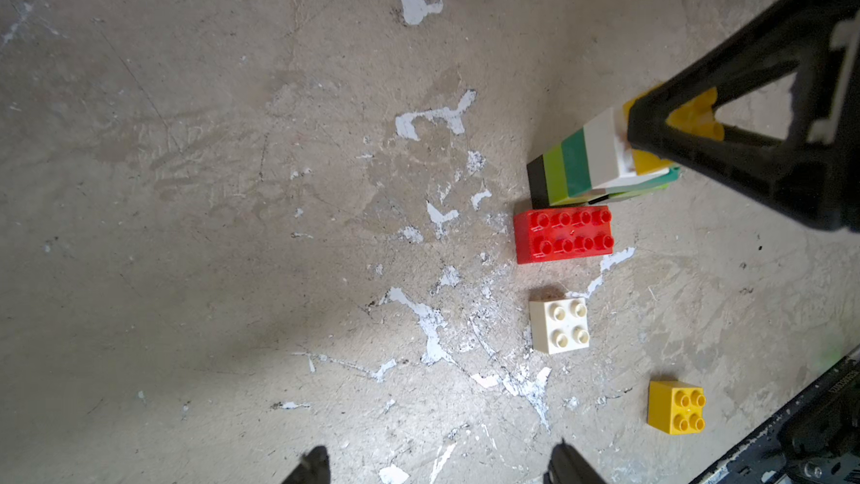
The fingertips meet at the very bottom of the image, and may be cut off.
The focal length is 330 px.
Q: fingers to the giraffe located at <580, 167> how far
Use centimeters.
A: 15.6 cm
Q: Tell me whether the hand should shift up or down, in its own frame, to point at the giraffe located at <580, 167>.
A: up
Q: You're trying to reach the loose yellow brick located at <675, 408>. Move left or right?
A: right
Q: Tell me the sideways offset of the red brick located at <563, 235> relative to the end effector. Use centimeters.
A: right 7.7 cm
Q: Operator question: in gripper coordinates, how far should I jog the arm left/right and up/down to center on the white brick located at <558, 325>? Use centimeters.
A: right 7.3 cm, down 3.2 cm
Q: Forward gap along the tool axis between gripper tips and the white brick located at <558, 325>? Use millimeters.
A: 114 mm
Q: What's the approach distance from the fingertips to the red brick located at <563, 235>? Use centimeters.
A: 14.2 cm
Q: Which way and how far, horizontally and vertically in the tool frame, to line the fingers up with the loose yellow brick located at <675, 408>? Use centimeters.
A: right 16.8 cm, down 9.8 cm
